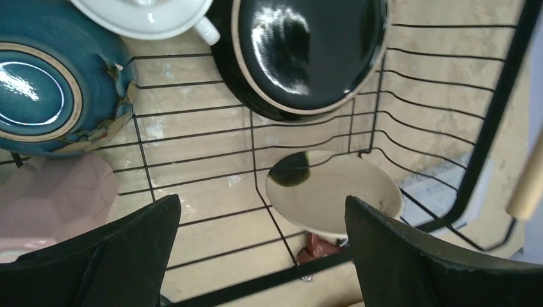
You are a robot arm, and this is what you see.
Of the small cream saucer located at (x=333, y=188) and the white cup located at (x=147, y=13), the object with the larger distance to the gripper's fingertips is the small cream saucer.
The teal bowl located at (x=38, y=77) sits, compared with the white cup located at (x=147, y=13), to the left in the photo.
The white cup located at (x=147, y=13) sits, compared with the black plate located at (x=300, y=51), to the left in the photo.
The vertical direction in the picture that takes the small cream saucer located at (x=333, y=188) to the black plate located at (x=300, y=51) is up.
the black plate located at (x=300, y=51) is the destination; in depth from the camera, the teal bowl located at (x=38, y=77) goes farther
